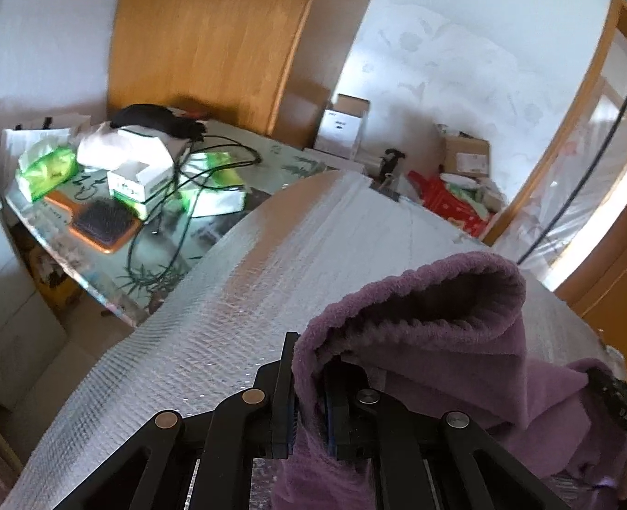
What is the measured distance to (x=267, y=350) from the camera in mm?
184

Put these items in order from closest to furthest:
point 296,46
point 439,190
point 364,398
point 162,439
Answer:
point 162,439, point 364,398, point 296,46, point 439,190

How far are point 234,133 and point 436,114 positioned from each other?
0.845 m

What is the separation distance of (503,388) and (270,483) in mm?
132

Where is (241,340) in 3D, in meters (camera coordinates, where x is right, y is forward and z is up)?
(-0.049, 0.184, -0.058)

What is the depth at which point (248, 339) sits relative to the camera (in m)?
0.186

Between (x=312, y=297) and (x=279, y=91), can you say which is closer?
(x=312, y=297)

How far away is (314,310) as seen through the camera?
22.0 cm

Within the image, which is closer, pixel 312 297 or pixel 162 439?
pixel 162 439

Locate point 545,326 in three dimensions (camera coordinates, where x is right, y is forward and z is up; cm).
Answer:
(34.1, 30.6, -10.0)

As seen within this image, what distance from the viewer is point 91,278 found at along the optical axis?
0.302 metres

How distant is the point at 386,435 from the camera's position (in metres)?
0.059

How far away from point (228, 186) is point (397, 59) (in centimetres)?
99.5

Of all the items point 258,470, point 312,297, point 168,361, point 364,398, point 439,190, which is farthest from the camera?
point 439,190

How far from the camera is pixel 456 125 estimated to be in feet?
3.340

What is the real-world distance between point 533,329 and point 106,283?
1.894 feet

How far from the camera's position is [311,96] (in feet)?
2.953

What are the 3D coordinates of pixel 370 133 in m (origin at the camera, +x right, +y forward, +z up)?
(0.255, 1.184, 0.545)

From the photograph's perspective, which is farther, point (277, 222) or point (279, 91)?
point (279, 91)

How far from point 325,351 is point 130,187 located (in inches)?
16.23

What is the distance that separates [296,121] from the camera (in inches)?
35.49

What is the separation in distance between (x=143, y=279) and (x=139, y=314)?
2.15 inches

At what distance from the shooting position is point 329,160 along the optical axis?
1117 millimetres
